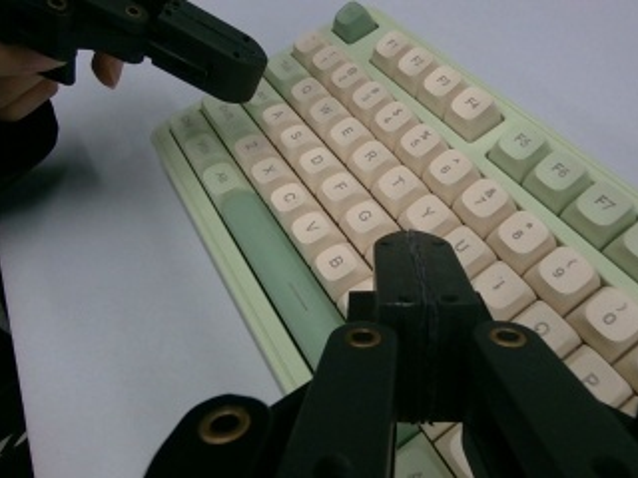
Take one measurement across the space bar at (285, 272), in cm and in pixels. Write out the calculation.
True size: about 1.8 cm
Edges: (263, 286), (304, 261)
Size in the image = sqrt((304 - 263)^2 + (286 - 261)^2) = 48 px
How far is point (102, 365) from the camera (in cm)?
18.1
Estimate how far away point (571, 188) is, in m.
0.152
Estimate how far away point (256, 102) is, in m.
0.212
